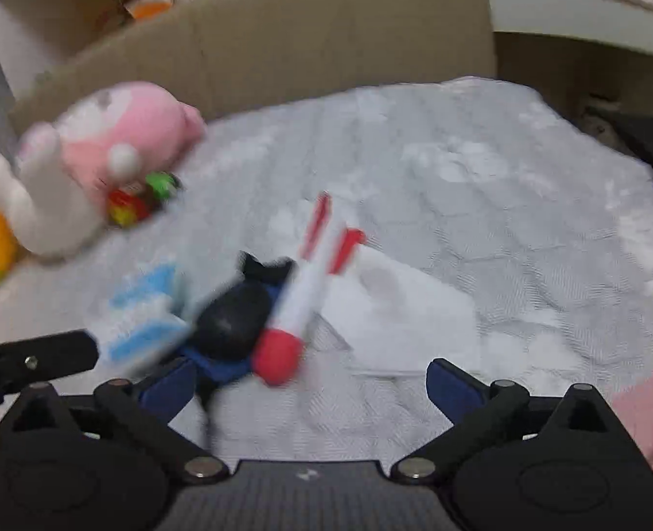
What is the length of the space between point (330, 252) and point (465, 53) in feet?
2.415

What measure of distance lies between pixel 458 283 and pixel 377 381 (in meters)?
0.118

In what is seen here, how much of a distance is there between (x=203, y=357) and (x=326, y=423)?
0.388 ft

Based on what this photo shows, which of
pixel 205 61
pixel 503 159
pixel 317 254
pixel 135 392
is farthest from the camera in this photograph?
pixel 205 61

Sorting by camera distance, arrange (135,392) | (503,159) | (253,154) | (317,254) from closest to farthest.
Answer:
(135,392)
(317,254)
(503,159)
(253,154)

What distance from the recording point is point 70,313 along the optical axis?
1.255 feet

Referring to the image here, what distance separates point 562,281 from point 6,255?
86.1 cm

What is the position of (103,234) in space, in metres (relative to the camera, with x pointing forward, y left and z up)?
(0.516, 0.365, 0.053)

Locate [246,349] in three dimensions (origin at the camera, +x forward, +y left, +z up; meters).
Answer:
(0.285, 0.065, -0.068)

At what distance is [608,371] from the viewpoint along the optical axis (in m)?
0.207

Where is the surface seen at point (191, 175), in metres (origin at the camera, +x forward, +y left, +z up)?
(0.604, 0.238, 0.161)

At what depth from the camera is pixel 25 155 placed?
0.344 m

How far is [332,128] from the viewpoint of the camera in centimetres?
62.8

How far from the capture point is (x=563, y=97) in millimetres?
1287

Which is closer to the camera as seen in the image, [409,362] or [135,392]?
[135,392]

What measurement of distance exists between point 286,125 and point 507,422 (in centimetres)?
70.2

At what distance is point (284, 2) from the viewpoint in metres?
0.679

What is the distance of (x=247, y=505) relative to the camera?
0.045 meters

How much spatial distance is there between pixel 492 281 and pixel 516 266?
0.032 meters

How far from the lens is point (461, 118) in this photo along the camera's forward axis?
0.573 meters

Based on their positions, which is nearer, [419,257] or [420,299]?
[420,299]

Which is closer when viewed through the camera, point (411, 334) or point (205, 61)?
point (411, 334)

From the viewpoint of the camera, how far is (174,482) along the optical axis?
5.1cm
